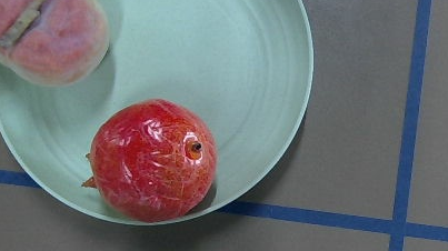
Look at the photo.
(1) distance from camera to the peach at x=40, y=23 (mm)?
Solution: Depth: 320 mm.
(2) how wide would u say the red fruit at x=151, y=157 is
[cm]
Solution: It's about 7.7 cm across.
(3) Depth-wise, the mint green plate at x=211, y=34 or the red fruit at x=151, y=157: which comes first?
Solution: Going with the red fruit.
